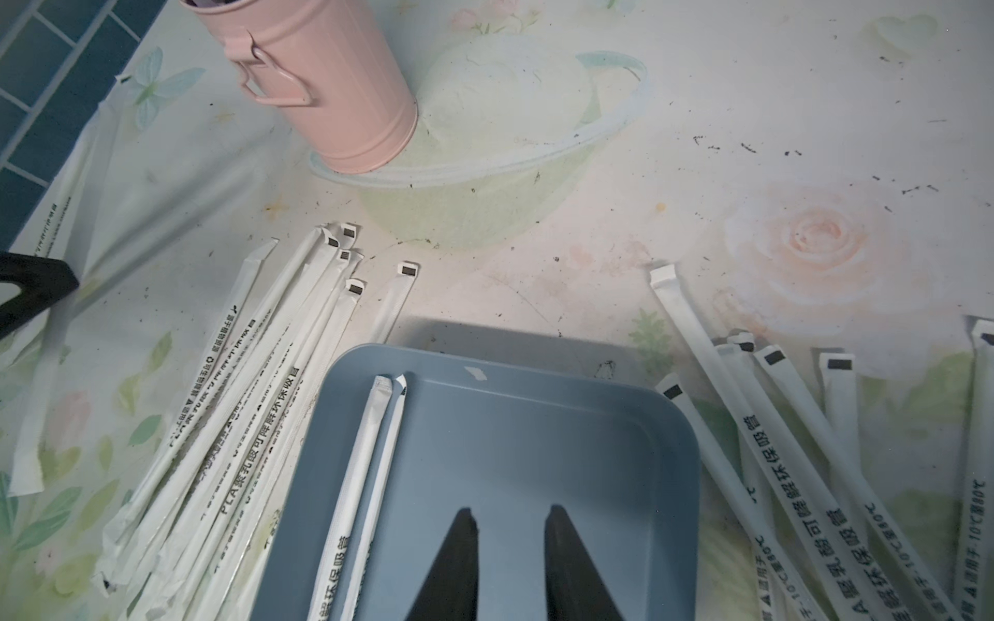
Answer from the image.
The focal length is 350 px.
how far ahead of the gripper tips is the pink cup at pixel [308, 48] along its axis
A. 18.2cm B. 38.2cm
A.
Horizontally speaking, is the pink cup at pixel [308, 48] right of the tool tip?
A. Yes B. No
B.
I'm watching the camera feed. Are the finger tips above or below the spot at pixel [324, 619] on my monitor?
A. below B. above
B.
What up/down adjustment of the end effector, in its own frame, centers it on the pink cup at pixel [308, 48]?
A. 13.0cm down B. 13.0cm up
B.
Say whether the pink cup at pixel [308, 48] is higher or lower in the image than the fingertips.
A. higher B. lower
A.
